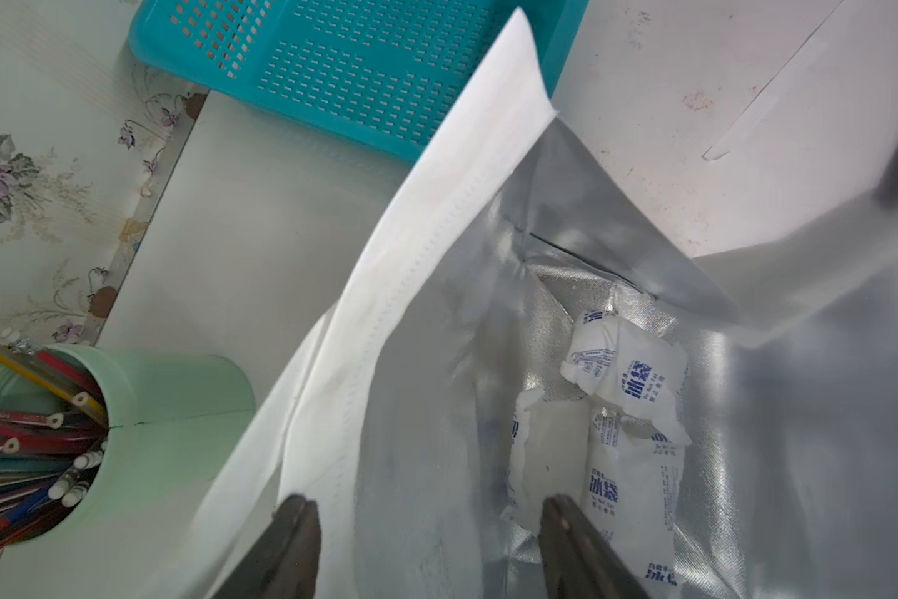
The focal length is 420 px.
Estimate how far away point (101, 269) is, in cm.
45.1
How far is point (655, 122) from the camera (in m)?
0.394
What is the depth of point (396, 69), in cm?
43.6
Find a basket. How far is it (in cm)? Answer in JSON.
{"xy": [337, 14], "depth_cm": 45.9}
